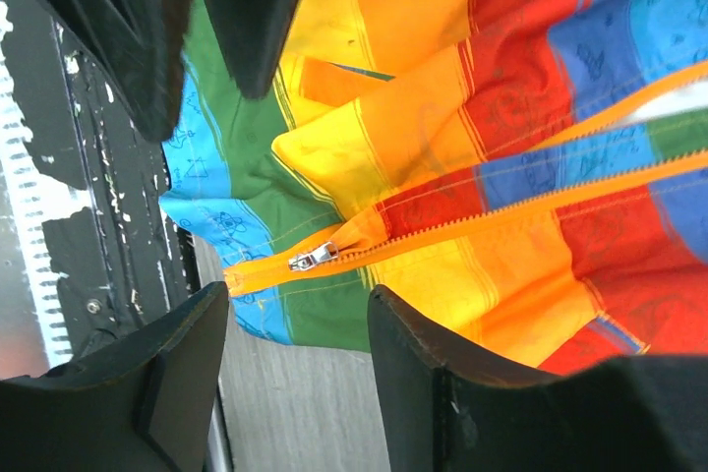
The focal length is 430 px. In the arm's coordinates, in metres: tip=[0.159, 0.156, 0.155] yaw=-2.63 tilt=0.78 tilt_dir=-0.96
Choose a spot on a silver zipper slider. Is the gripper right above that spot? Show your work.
Silver zipper slider: pixel (304, 261)
Where the gripper would land: (312, 259)
Offset right in the image ~ -0.005 m
Offset up in the image ~ -0.002 m
Image right, in the arm's axes = (cos(yaw), sin(yaw)) = (cos(-2.63), sin(-2.63)) = (-0.872, -0.490)
Image up, in the arm's axes = (-sin(yaw), cos(yaw)) = (0.490, -0.872)
Move = offset right * image right + offset up * image up = -0.005 * (-0.872, -0.490) + (-0.002) * (0.490, -0.872) = (0.003, 0.004) m
New position = tip + move = (0.159, 0.156) + (0.003, 0.004) = (0.162, 0.160) m
Length of the move = sqrt(0.003**2 + 0.004**2) = 0.005 m
Lined up (within 0.02 m)? 0.005 < 0.02, so yes
